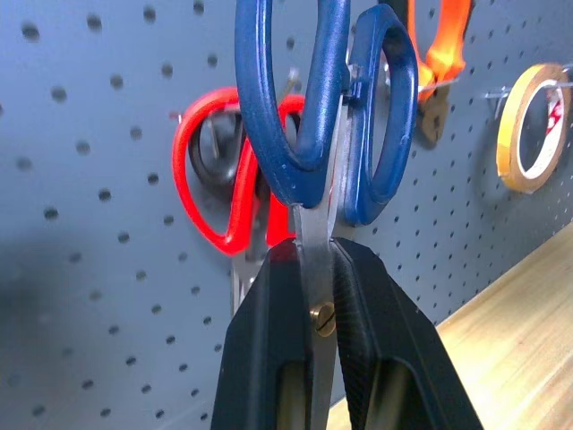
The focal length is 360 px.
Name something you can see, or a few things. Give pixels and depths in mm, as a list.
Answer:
- dark blue-handled scissors (312, 125): 89 mm

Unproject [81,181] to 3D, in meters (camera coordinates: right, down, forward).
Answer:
(-0.103, -0.018, 0.176)

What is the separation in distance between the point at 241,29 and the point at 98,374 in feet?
0.729

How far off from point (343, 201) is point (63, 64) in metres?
0.144

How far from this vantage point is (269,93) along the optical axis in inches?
3.01

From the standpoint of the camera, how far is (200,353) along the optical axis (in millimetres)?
251

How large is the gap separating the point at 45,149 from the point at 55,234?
4.3 cm

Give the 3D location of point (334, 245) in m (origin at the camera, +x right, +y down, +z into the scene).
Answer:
(0.013, 0.008, 0.092)

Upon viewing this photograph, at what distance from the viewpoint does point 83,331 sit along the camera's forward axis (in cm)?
20.1

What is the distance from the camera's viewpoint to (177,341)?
0.778 ft

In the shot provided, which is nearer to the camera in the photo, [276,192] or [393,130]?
[276,192]

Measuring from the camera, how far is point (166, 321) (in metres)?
0.227

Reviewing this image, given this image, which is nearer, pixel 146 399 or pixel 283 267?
pixel 283 267

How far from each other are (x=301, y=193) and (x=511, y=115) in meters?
0.298

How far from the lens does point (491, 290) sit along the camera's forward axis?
0.393m

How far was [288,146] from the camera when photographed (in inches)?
3.17

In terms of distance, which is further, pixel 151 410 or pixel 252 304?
pixel 151 410

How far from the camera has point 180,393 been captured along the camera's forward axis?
0.255 meters
